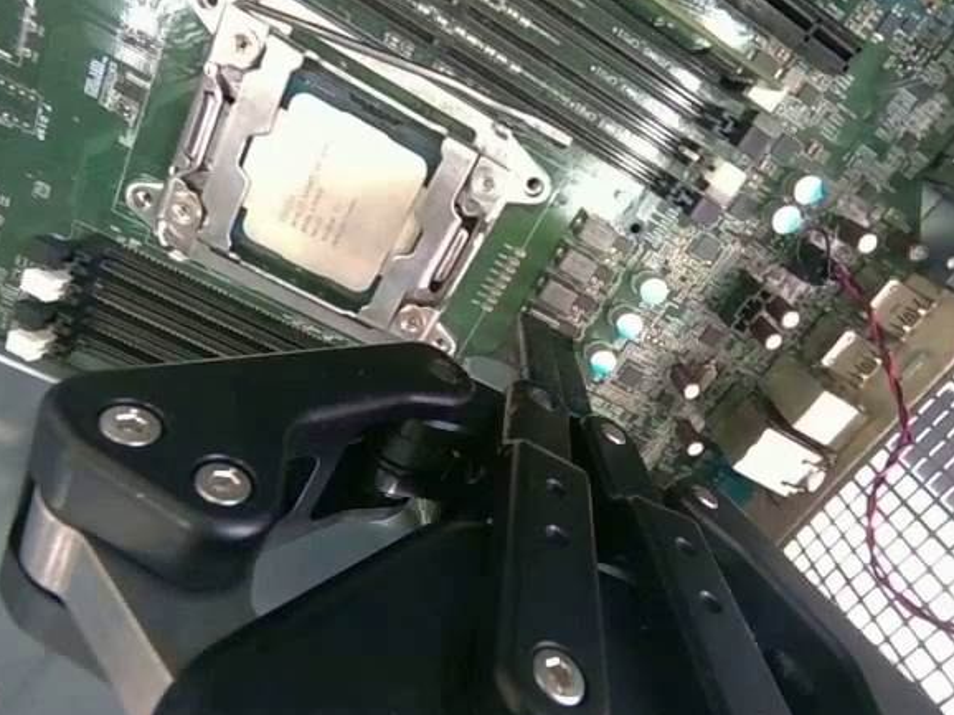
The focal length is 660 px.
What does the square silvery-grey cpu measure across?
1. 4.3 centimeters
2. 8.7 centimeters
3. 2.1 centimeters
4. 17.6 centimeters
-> 1
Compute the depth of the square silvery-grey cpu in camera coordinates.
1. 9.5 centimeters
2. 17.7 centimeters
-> 2
